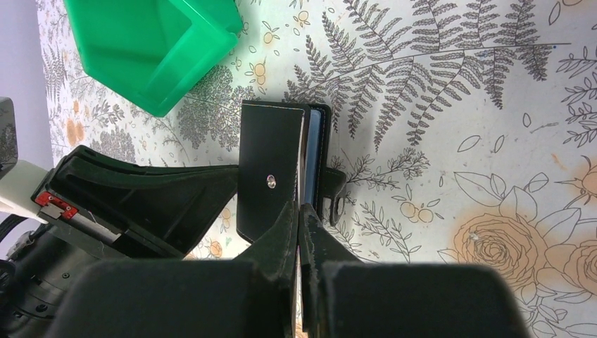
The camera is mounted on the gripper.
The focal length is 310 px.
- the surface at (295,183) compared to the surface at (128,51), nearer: The surface at (295,183).
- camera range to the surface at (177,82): 9.6 in.
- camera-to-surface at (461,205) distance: 6.4 in.
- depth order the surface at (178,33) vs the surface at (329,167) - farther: The surface at (178,33).
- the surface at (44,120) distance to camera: 23.4 in.
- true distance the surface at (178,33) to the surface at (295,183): 8.2 in.
